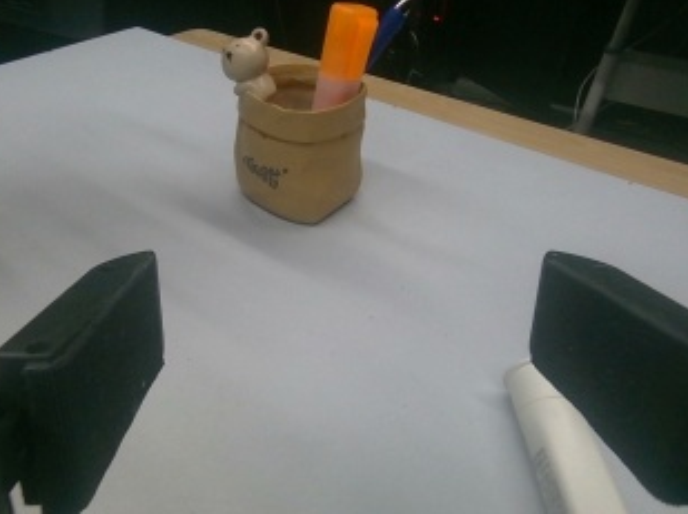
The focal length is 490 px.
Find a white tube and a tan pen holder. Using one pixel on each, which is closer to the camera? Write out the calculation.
White tube: pixel (573, 475), depth ≈ 16.4 cm
Tan pen holder: pixel (297, 145), depth ≈ 27.2 cm
Comparison: 16.4 < 27.2
Closer: white tube
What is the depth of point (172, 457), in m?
0.19
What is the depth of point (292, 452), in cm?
19.2
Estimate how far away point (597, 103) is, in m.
1.47
